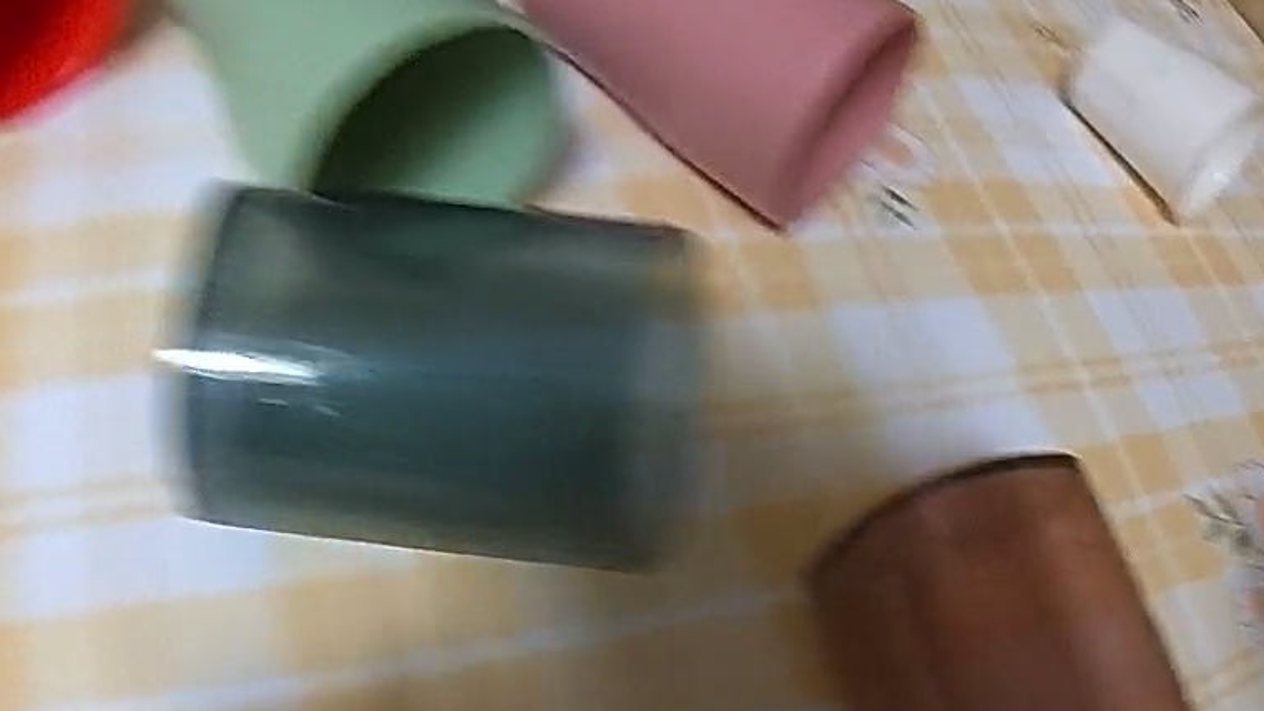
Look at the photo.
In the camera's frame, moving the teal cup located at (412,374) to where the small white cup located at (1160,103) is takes 23.0 cm to the right, 11.4 cm up and 16.6 cm forward.
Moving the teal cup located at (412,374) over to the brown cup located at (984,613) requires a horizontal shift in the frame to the right.
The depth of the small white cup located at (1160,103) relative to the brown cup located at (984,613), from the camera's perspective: farther.
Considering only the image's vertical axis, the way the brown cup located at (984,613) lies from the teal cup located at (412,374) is down.
